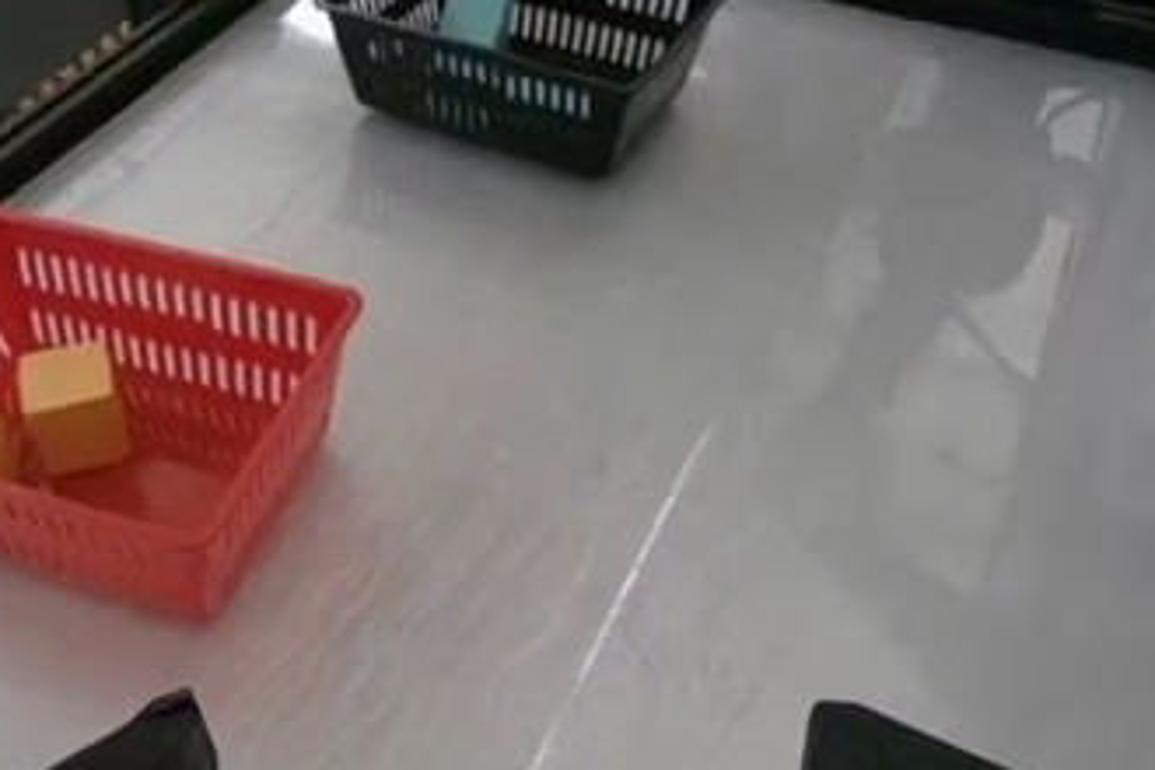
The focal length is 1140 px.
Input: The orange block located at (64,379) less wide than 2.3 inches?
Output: Yes
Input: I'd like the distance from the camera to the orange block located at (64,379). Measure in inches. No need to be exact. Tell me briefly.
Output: Looks like 15 inches.
